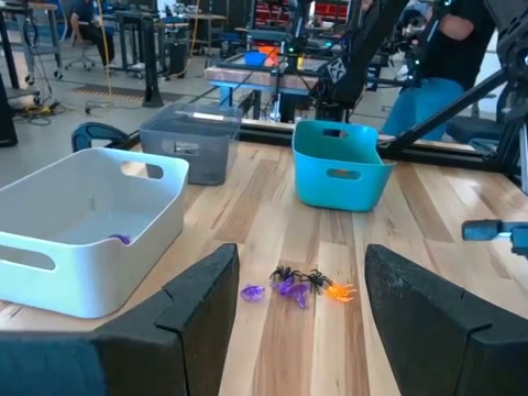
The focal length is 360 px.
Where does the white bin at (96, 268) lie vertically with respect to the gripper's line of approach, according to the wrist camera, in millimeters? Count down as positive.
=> 89
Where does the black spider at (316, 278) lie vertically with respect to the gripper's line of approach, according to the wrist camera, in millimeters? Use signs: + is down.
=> 148
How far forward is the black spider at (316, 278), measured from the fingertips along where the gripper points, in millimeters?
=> 226
